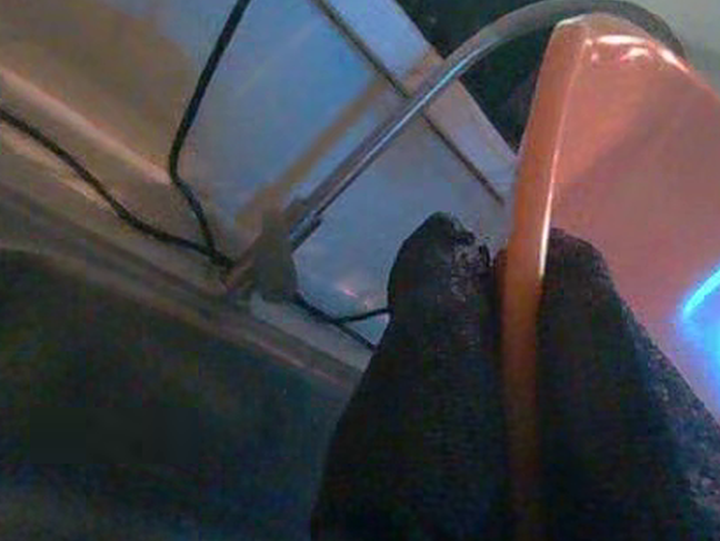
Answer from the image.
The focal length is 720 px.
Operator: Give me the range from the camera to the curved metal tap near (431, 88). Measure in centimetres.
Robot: about 48.8 cm
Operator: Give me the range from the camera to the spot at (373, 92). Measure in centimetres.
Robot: about 53.4 cm
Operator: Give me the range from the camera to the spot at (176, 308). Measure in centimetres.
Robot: about 46.3 cm
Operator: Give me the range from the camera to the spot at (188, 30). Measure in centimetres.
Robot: about 45.3 cm
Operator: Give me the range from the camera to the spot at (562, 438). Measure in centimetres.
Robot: about 6.4 cm
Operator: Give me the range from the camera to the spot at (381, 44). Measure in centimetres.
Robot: about 49.9 cm
